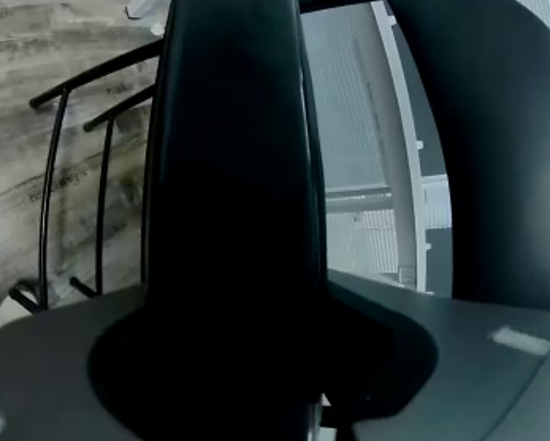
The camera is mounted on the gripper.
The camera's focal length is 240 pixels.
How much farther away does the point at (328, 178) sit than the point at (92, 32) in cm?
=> 79.8
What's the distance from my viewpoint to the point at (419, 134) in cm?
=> 91.0
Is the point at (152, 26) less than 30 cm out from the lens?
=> No
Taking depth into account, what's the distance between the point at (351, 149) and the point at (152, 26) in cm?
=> 102.8
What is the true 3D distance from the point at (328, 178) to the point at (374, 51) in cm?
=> 89.4
